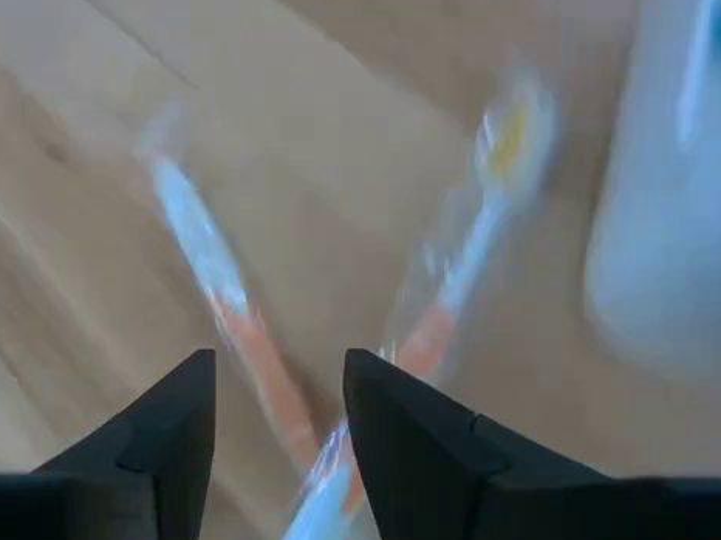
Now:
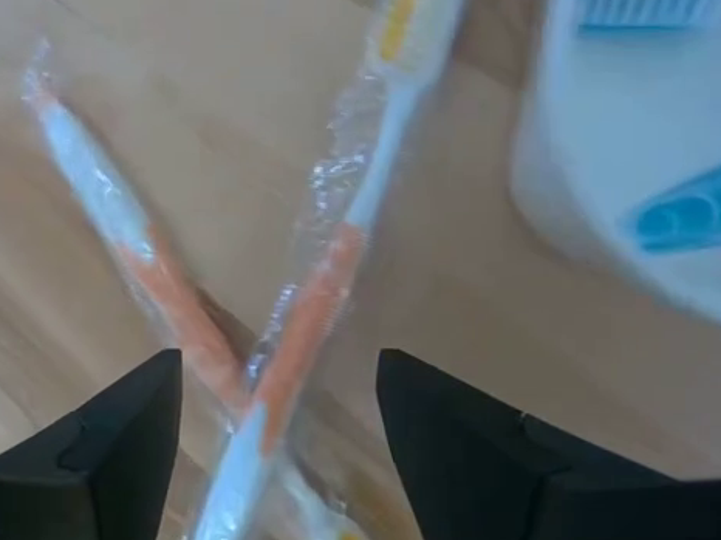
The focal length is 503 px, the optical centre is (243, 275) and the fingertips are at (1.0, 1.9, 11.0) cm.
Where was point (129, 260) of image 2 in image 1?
[222, 310]
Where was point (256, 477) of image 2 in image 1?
[333, 529]
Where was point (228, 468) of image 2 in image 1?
[306, 515]
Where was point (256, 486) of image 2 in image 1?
[331, 538]
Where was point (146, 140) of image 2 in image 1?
[252, 208]
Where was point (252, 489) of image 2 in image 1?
out of view
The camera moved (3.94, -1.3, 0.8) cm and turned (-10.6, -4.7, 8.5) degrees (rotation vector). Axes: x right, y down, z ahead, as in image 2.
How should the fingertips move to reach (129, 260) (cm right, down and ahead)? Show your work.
Same point in image 1: (222, 310)
Lens distortion: small
Without the rotation = (222, 310) rotated by (10.6, 4.7, -8.5) degrees = (262, 217)
Parallax in x = 262 − 129 = 133 px
Pixels from centre = 262 − 243 = 19 px
Depth = (focal length × move right − pixels from centre × move ahead) / parallax = (503 × 3.94 − 19 × 0.8) / 133 = (1981.82 − 15.2) / 133 = 1966.62 / 133 = 14.8 cm
Right of the camera = (x − centre x) × depth / focal length = (129 − 243) × 14.8 / 503 = -3.4 cm
Down from the camera = (y − centre y) × depth / focal length = (260 − 275) × 14.8 / 503 = -0.4 cm
Offset = (right, down, depth) − fingertips = (-3.4, -0.4, 14.8) − (1.0, 1.9, 11.0) = (-4.4, -2.3, 3.8) cm
Between the fingers? no
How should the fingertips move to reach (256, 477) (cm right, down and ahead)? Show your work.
Same point in image 1: (333, 529)
Lens distortion: small
Without the rotation = (333, 529) rotated by (10.6, 4.7, -8.5) degrees = (397, 407)
Parallax in x = 397 − 256 = 141 px
Pixels from centre = 397 − 243 = 154 px
Depth = (focal length × move right − pixels from centre × move ahead) / parallax = (503 × 3.94 − 154 × 0.8) / 141 = (1981.82 − 123.2) / 141 = 1858.62 / 141 = 13.2 cm
Right of the camera = (x − centre x) × depth / focal length = (256 − 243) × 13.2 / 503 = 0.3 cm
Down from the camera = (y − centre y) × depth / focal length = (477 − 275) × 13.2 / 503 = 5.3 cm
Offset = (right, down, depth) − fingertips = (0.3, 5.3, 13.2) − (1.0, 1.9, 11.0) = (-0.7, 3.4, 2.2) cm
Between the fingers? no
